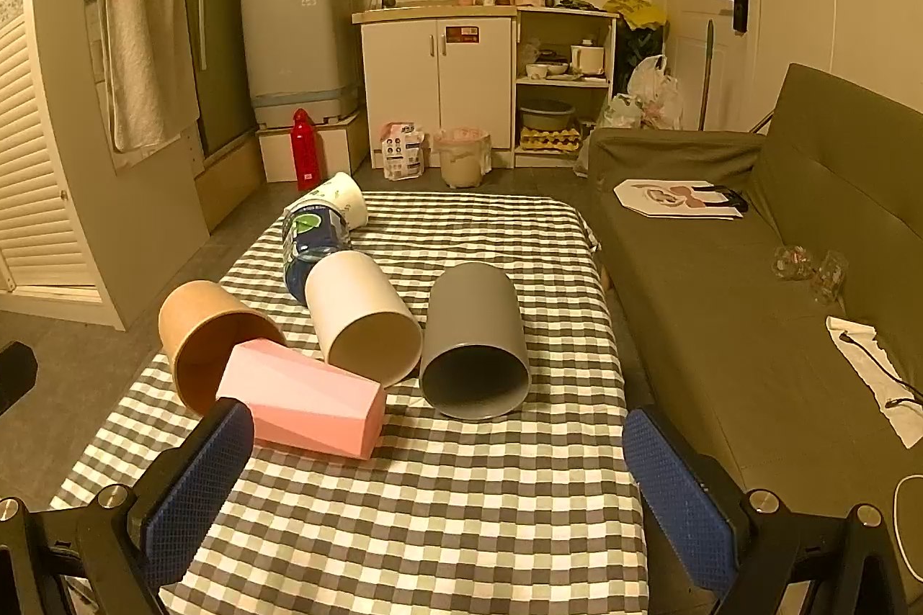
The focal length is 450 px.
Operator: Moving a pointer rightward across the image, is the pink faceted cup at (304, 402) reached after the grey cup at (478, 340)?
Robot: no
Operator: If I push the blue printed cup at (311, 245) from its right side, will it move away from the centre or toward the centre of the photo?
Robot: away from the centre
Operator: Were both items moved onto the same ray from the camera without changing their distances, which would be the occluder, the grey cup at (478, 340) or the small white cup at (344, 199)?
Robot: the grey cup
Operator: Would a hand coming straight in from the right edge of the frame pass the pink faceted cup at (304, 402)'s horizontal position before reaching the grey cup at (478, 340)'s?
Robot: no
